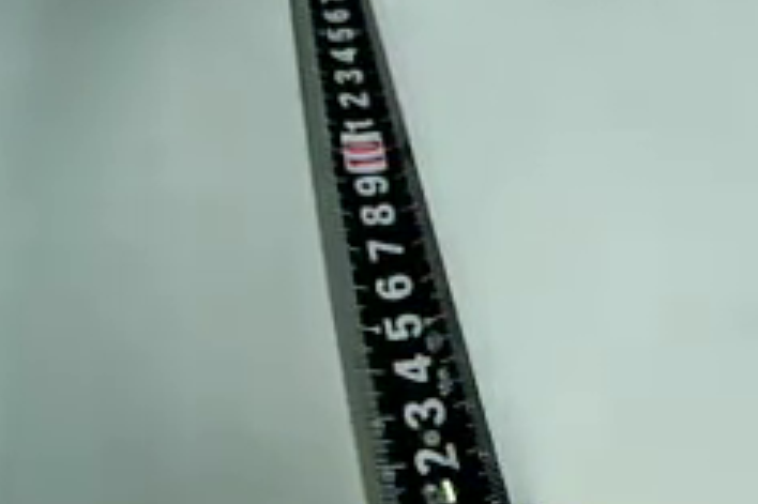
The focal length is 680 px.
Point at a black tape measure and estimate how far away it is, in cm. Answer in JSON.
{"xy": [422, 415], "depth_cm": 13.1}
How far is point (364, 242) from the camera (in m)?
0.158
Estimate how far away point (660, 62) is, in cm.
19.7
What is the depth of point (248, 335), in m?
0.155
